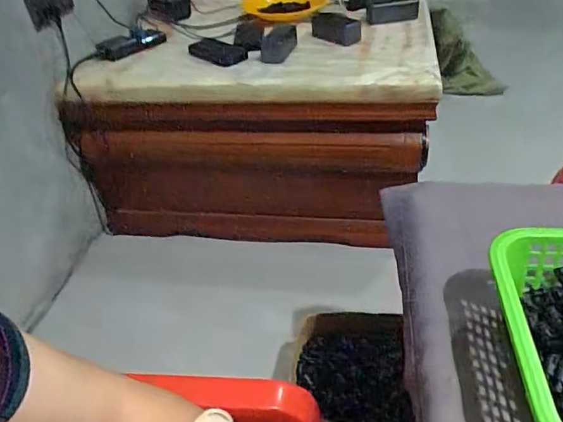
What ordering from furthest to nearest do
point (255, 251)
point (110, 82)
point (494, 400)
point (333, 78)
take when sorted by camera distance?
point (255, 251)
point (110, 82)
point (333, 78)
point (494, 400)

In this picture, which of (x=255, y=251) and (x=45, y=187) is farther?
(x=255, y=251)

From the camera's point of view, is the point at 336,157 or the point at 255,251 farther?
the point at 255,251

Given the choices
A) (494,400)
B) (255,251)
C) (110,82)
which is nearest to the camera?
(494,400)

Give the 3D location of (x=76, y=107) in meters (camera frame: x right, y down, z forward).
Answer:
(-0.503, -0.253, 1.197)

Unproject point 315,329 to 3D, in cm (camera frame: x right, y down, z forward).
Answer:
(6.6, 22.6, 93.0)

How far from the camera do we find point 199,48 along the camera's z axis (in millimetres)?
1216

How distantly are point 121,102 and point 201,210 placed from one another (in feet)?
1.140

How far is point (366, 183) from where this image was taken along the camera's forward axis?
1.178 metres

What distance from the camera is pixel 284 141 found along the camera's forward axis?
3.702ft

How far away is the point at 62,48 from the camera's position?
1244 mm

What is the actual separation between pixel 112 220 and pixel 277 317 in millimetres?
569

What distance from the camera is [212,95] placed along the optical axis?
102.8 centimetres

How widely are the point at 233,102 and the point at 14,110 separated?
0.535 m

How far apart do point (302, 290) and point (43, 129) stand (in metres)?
0.758

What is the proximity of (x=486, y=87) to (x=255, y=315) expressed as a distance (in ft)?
4.403

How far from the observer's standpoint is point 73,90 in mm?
1186

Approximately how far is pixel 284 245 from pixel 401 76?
21.36 inches

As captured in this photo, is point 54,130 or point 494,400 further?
point 54,130

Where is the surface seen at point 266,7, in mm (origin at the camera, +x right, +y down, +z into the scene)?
(-41, -544, 1302)

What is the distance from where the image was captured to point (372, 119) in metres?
1.069

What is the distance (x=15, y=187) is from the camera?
45.54 inches

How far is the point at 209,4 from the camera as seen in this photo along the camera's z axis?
142.6 centimetres
